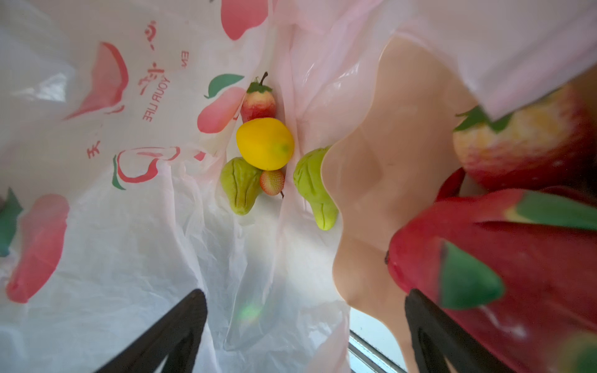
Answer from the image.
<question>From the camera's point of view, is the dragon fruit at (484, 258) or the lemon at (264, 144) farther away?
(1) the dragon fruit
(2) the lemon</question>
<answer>(2) the lemon</answer>
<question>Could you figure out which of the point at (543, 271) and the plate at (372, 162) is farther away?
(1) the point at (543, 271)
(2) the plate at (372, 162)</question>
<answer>(2) the plate at (372, 162)</answer>
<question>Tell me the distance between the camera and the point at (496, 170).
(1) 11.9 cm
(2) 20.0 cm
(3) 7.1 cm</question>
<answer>(1) 11.9 cm</answer>
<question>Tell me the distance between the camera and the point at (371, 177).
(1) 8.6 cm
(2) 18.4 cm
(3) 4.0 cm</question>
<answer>(2) 18.4 cm</answer>
